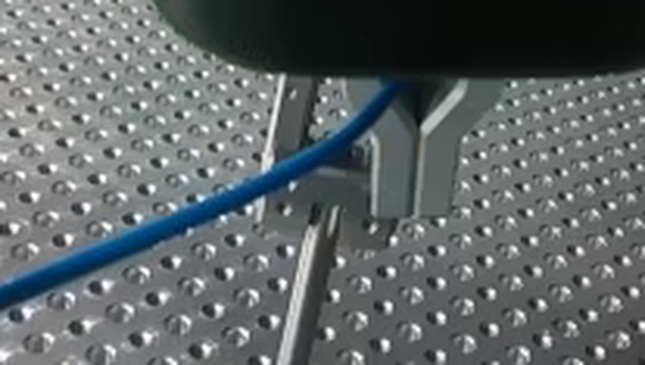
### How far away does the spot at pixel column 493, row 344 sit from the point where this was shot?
34.5 centimeters

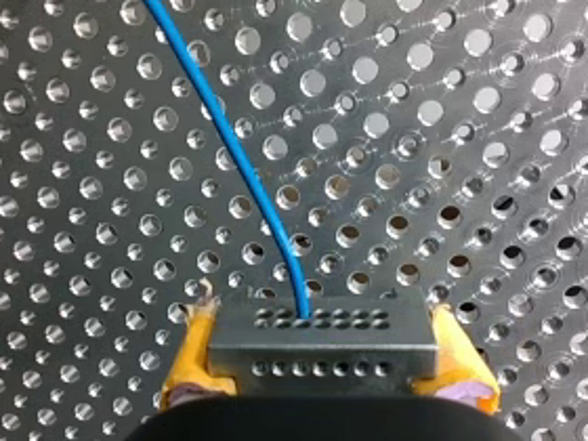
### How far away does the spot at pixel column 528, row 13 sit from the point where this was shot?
21.7 centimeters

